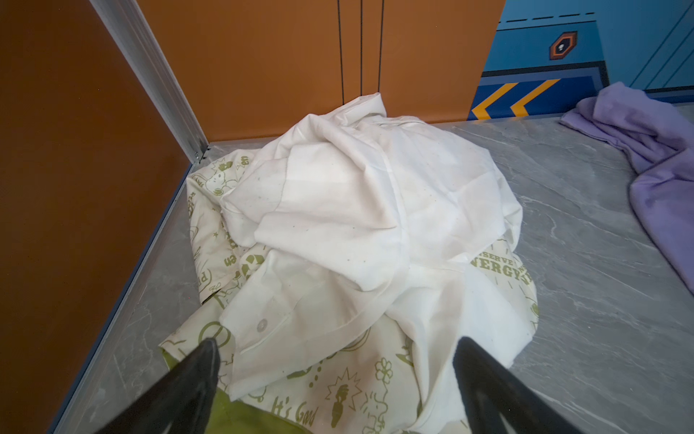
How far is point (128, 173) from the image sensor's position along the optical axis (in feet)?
1.283

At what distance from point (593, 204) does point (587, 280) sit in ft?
0.444

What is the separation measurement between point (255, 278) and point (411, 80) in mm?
451

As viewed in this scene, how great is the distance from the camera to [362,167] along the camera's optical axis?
0.256m

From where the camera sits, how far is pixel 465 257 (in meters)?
0.236

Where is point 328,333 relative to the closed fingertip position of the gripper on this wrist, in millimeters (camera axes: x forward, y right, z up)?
(117, -8, -48)

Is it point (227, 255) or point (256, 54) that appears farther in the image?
point (256, 54)

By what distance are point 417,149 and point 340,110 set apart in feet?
0.745

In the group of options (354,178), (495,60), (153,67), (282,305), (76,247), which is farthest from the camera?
(495,60)

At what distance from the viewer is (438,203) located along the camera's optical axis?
0.884ft

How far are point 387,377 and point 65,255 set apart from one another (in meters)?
0.394

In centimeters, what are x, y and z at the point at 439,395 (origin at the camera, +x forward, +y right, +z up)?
(17.7, 7.4, -12.5)

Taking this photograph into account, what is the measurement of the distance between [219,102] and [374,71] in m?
0.318

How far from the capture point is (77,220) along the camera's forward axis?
0.313 metres

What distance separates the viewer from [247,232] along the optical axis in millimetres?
290

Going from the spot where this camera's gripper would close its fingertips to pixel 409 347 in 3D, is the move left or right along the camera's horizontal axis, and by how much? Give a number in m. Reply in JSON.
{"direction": "right", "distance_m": 0.057}

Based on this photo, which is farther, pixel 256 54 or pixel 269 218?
pixel 256 54

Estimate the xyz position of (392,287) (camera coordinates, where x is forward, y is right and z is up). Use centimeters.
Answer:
(20.7, 4.6, -6.0)

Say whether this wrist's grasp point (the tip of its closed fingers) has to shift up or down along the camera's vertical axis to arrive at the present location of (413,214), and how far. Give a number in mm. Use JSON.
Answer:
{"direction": "up", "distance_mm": 49}

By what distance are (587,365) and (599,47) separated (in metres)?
0.538

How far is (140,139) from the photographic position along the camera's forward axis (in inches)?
16.54

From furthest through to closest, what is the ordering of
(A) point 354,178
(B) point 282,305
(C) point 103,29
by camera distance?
(C) point 103,29 > (A) point 354,178 > (B) point 282,305

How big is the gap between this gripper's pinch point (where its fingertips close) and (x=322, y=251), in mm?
123

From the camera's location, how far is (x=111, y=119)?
1.205 feet

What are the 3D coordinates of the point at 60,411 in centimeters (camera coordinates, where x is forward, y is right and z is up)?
(28.0, -32.1, -21.5)

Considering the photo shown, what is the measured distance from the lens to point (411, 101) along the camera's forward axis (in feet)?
1.686

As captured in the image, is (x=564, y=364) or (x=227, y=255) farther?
(x=227, y=255)
